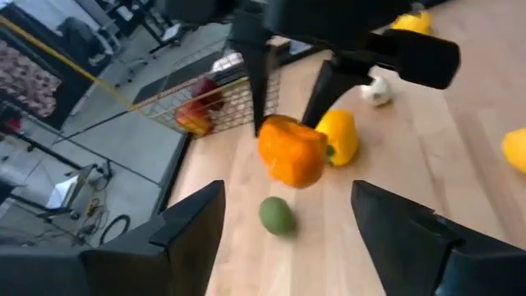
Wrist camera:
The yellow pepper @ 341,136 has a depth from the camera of 15 in.
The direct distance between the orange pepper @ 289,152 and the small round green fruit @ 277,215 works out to 10 in.
